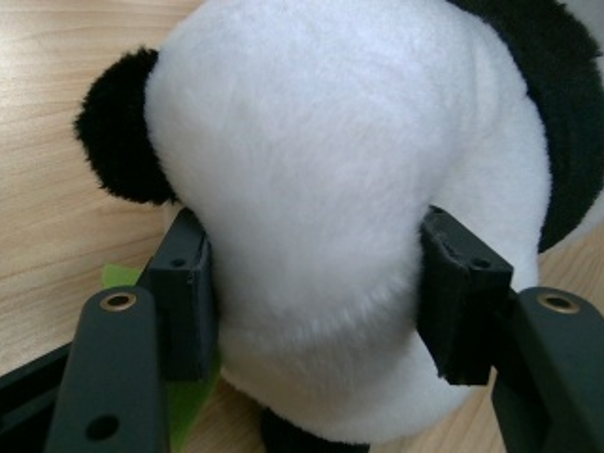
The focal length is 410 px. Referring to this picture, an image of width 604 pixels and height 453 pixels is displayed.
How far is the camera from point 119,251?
0.142 metres

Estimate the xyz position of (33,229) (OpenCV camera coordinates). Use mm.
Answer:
(-92, 1, 132)

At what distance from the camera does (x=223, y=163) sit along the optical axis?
8.8 cm

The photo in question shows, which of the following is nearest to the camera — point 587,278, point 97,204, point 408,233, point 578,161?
point 408,233

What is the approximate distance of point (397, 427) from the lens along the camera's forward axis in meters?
0.113

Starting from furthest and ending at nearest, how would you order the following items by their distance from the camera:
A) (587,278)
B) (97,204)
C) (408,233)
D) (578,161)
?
1. (587,278)
2. (97,204)
3. (578,161)
4. (408,233)

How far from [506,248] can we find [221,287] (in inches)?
2.67

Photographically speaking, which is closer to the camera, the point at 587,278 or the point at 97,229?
the point at 97,229

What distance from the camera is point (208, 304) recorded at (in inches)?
3.18

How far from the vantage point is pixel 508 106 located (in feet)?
0.380

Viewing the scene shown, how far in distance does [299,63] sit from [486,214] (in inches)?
2.16

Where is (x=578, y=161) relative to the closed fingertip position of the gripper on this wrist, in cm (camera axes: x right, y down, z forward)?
(8.2, -2.6, 1.6)

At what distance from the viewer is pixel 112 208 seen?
0.151 metres

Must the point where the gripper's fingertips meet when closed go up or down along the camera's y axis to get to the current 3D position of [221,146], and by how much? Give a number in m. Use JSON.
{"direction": "up", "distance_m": 0.024}

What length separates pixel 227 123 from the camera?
3.40 inches

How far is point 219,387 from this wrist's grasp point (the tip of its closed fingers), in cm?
5.8

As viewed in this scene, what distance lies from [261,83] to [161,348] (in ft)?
0.183

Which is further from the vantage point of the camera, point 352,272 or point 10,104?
point 10,104

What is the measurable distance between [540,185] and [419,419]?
74 mm

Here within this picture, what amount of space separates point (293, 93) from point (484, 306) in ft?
0.178

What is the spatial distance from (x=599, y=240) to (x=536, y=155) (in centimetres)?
28.6

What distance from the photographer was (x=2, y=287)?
4.59 inches

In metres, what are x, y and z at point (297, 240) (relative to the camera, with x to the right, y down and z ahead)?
(-0.001, 0.003, 0.088)

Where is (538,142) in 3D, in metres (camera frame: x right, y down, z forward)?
(0.067, -0.024, 0.121)

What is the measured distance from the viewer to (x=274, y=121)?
8.5 centimetres

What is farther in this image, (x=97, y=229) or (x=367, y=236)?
(x=97, y=229)

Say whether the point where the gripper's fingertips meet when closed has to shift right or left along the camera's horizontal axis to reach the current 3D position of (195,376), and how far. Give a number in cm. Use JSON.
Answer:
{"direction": "left", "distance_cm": 2.1}
